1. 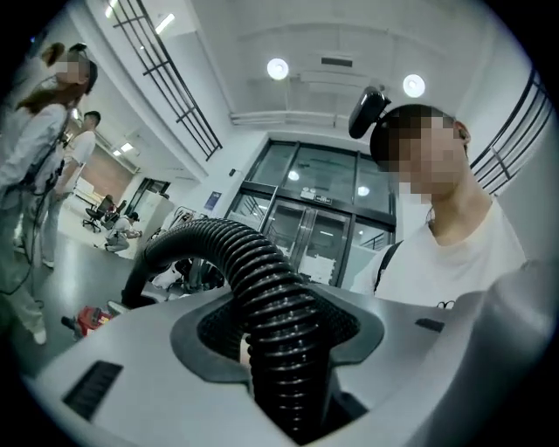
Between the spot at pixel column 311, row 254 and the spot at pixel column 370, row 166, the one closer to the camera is the spot at pixel column 311, row 254.
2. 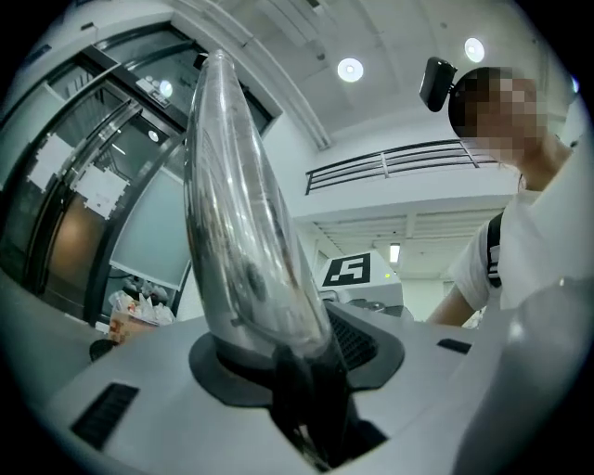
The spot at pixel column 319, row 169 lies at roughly 3.08 m from the camera.
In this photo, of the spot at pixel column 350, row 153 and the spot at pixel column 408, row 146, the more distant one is the spot at pixel column 350, row 153.
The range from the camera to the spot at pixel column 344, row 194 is 2.27 m.
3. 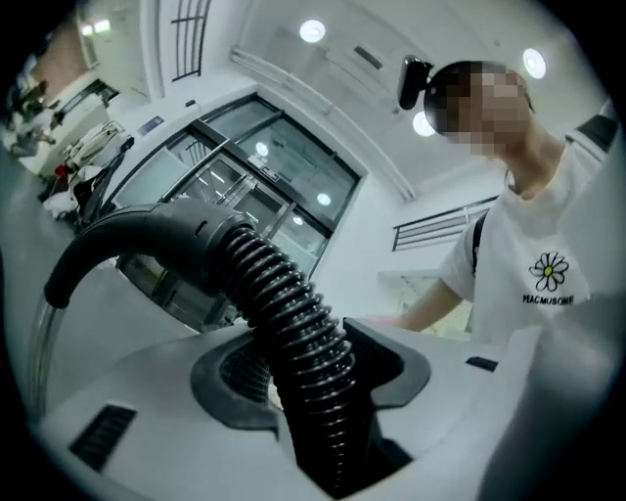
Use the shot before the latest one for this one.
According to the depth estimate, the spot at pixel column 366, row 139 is 2.72 m from the camera.
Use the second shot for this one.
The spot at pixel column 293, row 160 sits 2.89 m from the camera.
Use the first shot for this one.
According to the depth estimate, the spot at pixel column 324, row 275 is 2.17 m from the camera.
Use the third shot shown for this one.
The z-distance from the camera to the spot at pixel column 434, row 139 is 2.33 m.
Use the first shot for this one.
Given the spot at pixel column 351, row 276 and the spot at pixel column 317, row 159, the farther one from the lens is the spot at pixel column 317, row 159.
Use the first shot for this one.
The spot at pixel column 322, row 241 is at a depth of 2.40 m.
